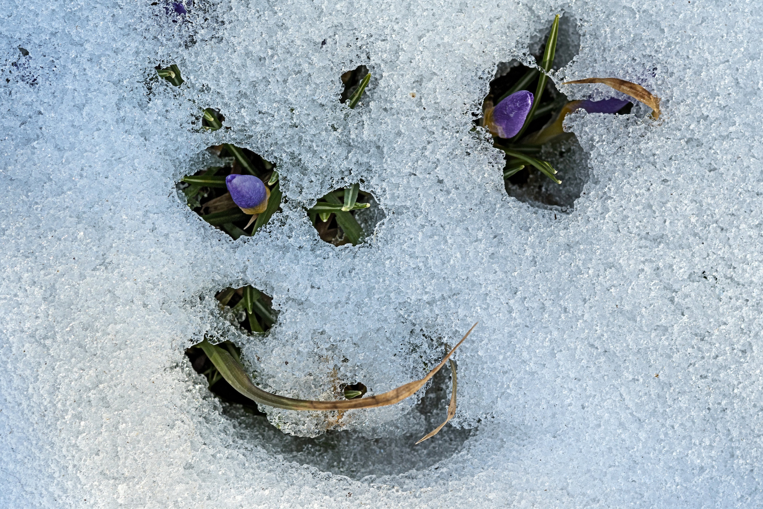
1. Find the distance between the green shoot at pixel [543, 76] and the camera.
37.5 centimetres
2. Estimate depth: the purple crocus bud at pixel [604, 105].
35.9 centimetres
3. Can you estimate how far the purple crocus bud at pixel [604, 105] is from point [643, 90]?
2.0 centimetres
4. I want to know how far point [139, 131] is from the green shoot at pixel [543, 76].
19.9 centimetres
5. How far off is point [367, 319] from whoever took this picture?
35.8 centimetres
6. Please estimate how far point [367, 319] lies from point [204, 418].
9.4 centimetres
7. Distance of point [643, 90] from the lens?
34.6 centimetres
8. Would point [204, 418] be more than 76 centimetres from the camera in this shot?
No
